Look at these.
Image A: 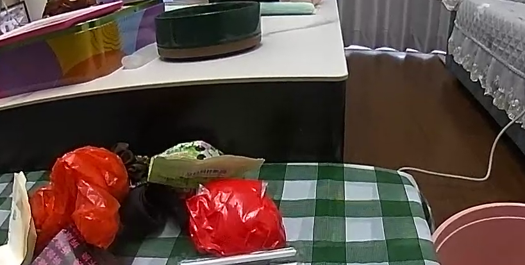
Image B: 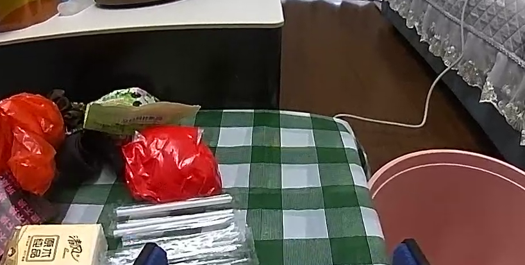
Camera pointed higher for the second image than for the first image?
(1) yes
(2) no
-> 2
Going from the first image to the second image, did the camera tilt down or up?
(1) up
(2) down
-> 2
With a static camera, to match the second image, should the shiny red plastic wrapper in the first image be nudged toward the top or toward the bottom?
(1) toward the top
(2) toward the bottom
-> 1
